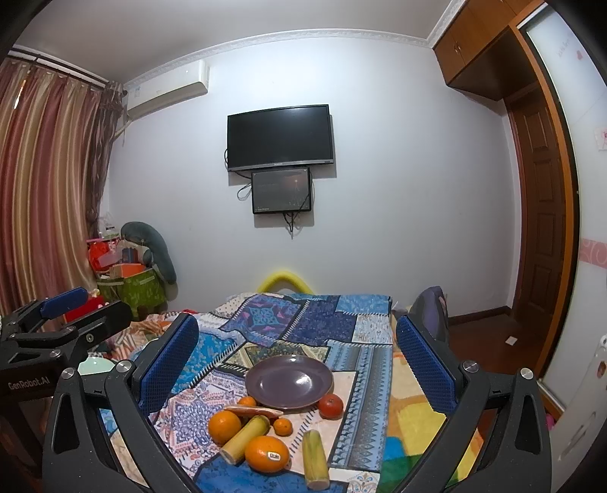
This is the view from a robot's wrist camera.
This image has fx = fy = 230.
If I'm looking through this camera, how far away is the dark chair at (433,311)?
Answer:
134.9 cm.
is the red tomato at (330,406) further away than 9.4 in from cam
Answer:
Yes.
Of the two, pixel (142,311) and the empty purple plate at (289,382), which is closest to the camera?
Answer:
The empty purple plate at (289,382).
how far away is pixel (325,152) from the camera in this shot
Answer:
143.6 cm.
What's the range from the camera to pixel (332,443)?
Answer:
29.8 cm.
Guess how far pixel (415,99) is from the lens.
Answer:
134.8 cm.
